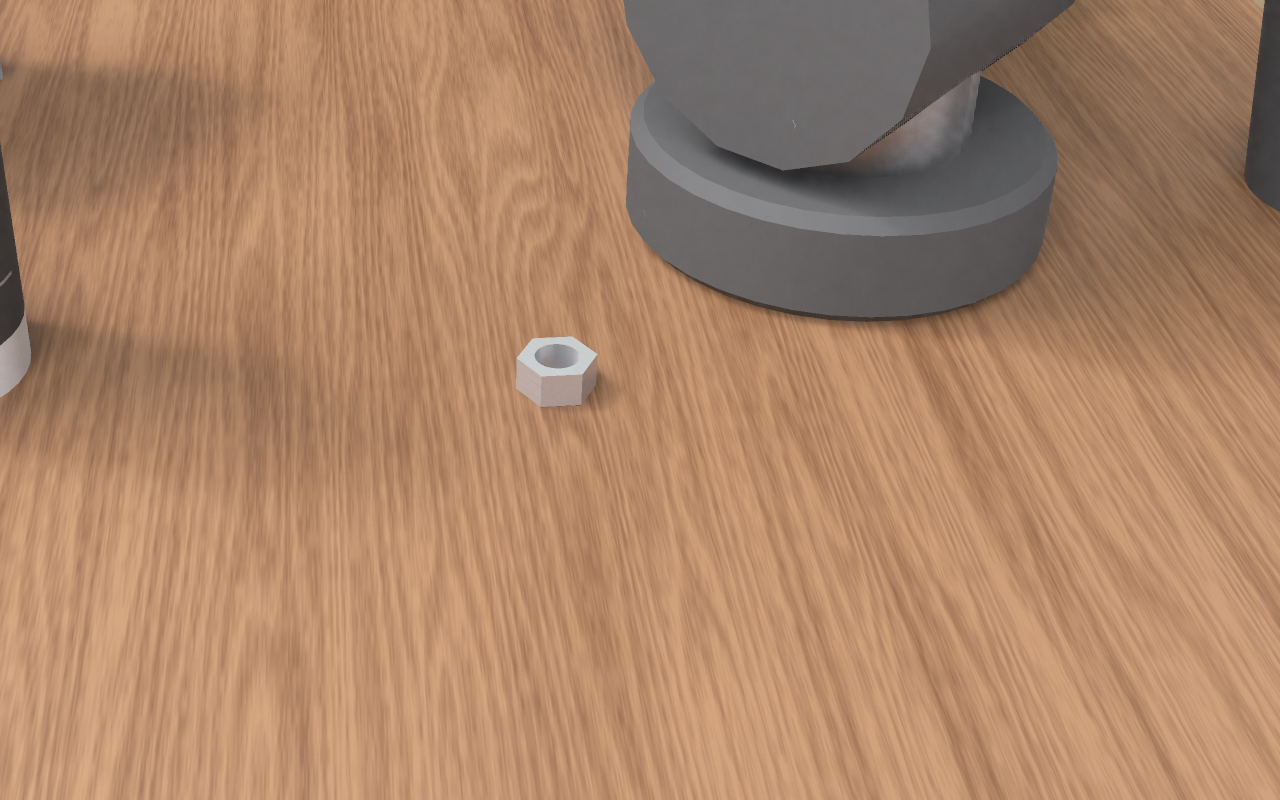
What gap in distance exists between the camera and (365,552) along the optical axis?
45.8 cm

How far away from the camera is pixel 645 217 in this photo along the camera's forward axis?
58.0cm

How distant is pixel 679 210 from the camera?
0.56 metres

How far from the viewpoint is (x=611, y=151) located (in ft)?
2.11

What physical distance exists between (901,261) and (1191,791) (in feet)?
0.63

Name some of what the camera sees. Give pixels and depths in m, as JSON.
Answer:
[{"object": "nut", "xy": [556, 371], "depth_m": 0.510}]

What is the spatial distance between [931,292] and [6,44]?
14.05 inches

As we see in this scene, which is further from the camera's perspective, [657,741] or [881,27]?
[881,27]

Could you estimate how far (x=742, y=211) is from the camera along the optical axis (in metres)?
0.55

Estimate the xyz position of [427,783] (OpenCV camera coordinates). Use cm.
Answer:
(-4.4, 8.0, 39.6)

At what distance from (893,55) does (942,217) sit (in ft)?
0.19

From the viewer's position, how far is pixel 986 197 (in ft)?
1.82

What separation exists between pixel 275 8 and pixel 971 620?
1.345ft

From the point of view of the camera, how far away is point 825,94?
52.5cm

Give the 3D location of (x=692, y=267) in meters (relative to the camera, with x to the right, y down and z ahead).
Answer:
(0.016, -0.040, 0.567)

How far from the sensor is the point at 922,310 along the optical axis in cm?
55.7

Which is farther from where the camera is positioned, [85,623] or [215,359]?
[215,359]

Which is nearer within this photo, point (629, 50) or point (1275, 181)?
point (1275, 181)
